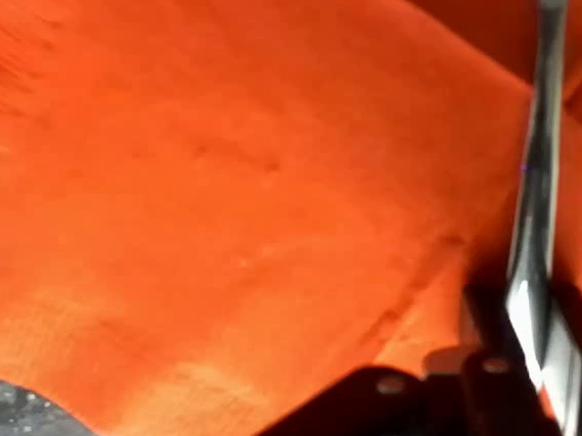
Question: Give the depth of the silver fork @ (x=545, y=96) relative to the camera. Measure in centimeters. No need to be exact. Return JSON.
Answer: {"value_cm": 15}

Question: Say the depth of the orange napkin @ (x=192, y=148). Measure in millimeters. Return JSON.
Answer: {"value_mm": 161}

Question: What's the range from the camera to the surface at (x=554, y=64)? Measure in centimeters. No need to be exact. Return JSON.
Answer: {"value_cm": 14}

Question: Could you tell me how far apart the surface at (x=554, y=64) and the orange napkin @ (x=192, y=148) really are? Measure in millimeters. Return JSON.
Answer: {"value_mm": 75}

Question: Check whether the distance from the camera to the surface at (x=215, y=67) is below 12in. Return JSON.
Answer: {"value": true}

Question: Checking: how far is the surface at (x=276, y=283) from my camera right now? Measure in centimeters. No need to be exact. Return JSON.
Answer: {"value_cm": 17}

